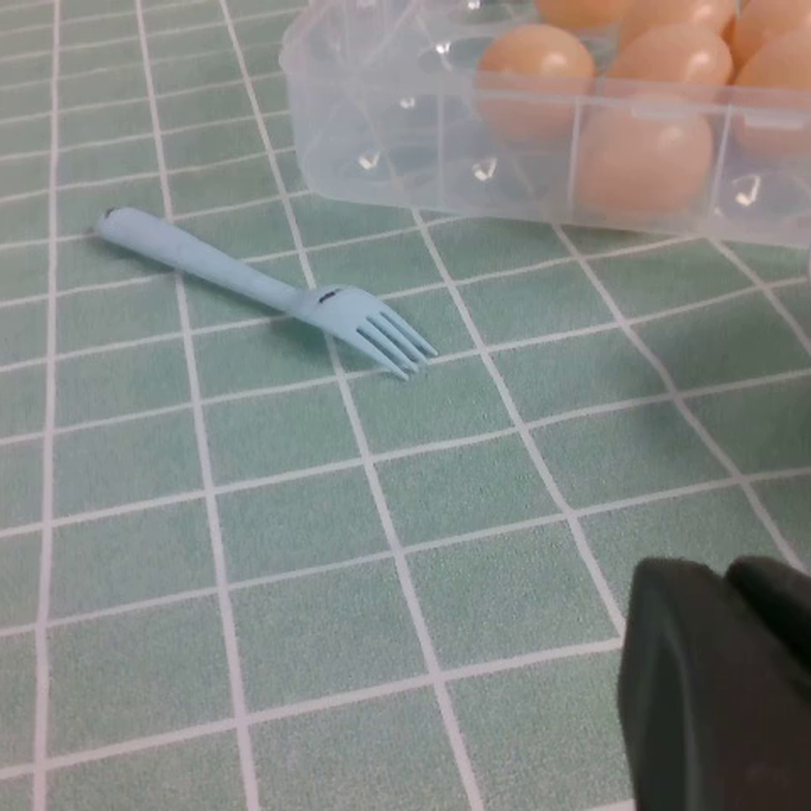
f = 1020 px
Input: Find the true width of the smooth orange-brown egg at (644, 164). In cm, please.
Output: My estimate is 4.2 cm.
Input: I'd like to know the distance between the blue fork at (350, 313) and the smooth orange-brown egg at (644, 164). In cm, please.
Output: Roughly 10.7 cm in a straight line.
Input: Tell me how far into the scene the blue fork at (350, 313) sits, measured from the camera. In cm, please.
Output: Maybe 33.1 cm.
